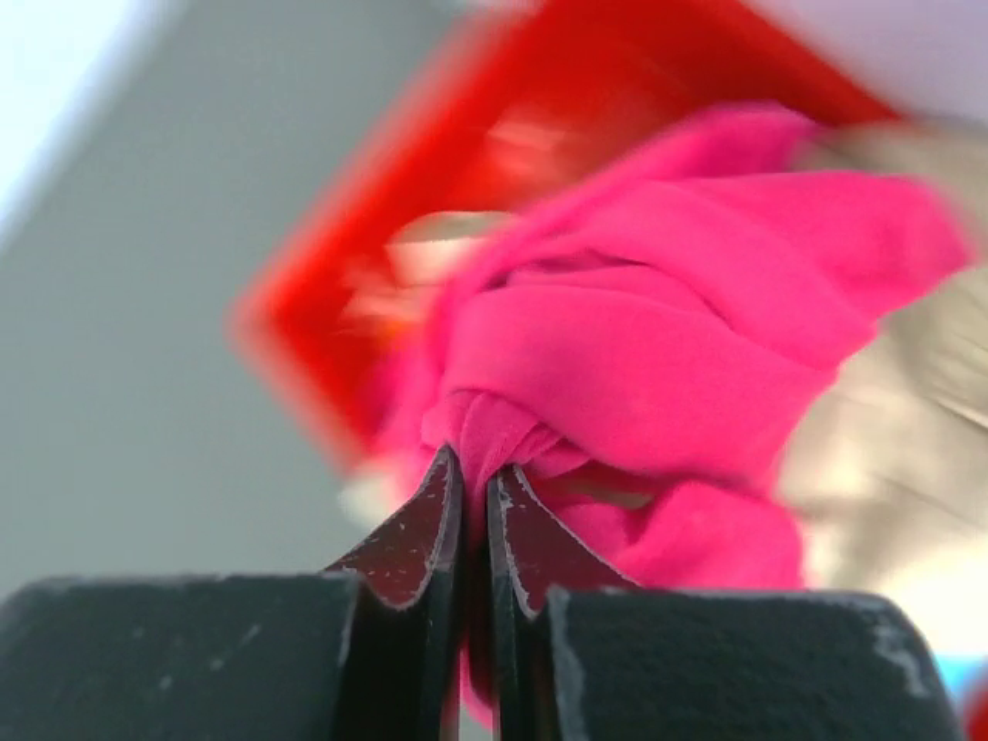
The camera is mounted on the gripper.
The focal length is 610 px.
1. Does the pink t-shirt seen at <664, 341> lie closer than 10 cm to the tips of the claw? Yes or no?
yes
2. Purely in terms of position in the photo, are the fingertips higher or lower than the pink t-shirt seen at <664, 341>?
lower
